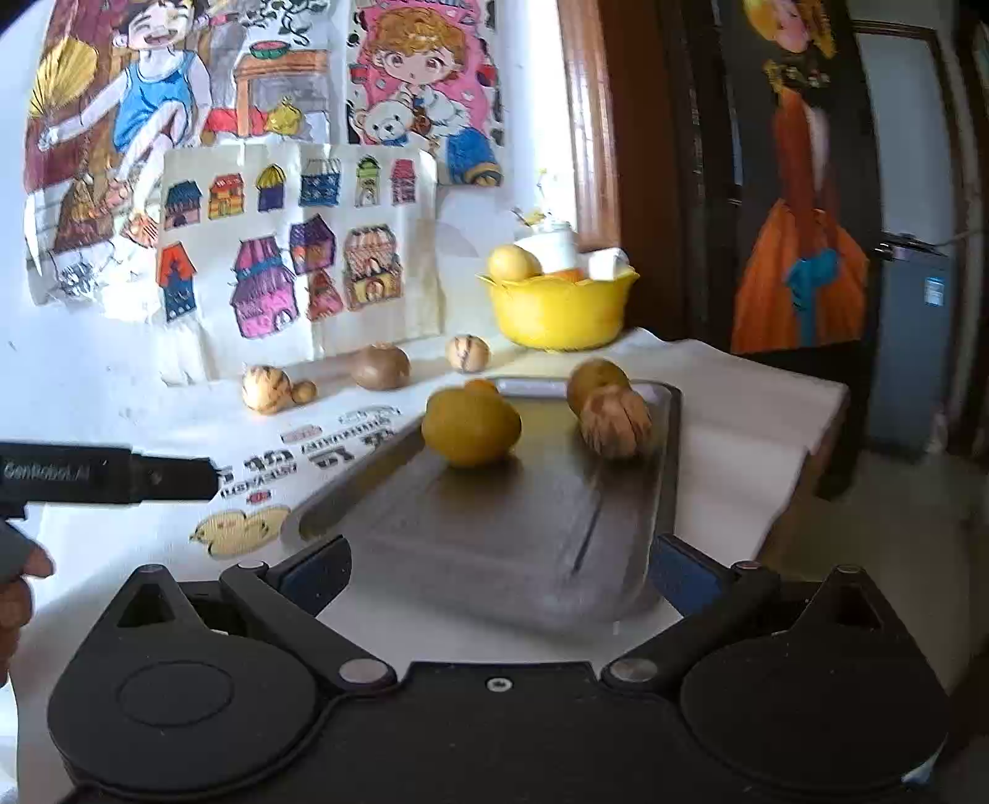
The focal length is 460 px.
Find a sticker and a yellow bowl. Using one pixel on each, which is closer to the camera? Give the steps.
Sticker: pixel (183, 199), depth ≈ 34.7 cm
Yellow bowl: pixel (547, 311), depth ≈ 53.3 cm
Depths: 34.7 < 53.3
Closer to the camera: sticker
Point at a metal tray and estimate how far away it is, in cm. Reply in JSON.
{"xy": [544, 537], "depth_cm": 24.1}
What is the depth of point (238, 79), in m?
0.340
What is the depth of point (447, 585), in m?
0.209
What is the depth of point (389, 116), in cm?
48.1
